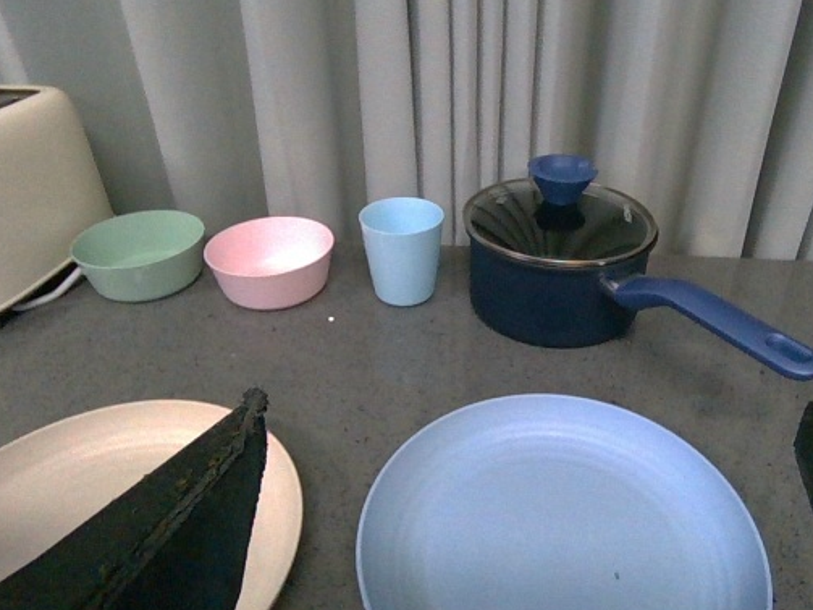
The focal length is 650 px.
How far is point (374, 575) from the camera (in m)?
0.340
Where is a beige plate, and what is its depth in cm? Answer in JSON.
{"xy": [52, 502], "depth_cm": 39.1}
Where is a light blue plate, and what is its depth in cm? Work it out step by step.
Location: (561, 536)
Edges: (359, 525), (755, 525)
Span in the image = 755 - 359 = 396 px
Real span ≈ 22.3 cm
Distance = focal length × real span / span in the image = 650 × 22.3 / 396 = 36.6 cm
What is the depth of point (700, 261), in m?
0.707
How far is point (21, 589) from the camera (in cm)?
6.3
